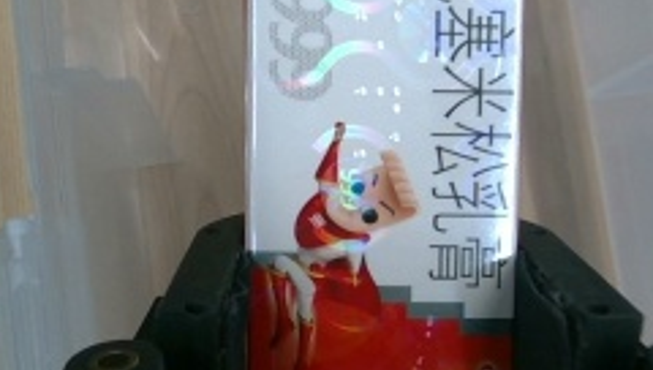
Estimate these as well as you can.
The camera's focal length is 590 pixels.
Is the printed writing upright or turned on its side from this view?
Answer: Turned on its side
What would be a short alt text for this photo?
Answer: Medicine carton between black gripper jaws
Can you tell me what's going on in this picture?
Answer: A black gripper is around a shiny silver and red carton with Chinese writing and a cartoon character in red, with a wood-like surface and clear plastic behind it.
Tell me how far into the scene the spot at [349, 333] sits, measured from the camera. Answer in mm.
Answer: 90
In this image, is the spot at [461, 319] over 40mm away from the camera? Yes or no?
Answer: Yes.
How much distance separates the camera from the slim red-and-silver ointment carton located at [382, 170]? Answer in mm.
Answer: 90
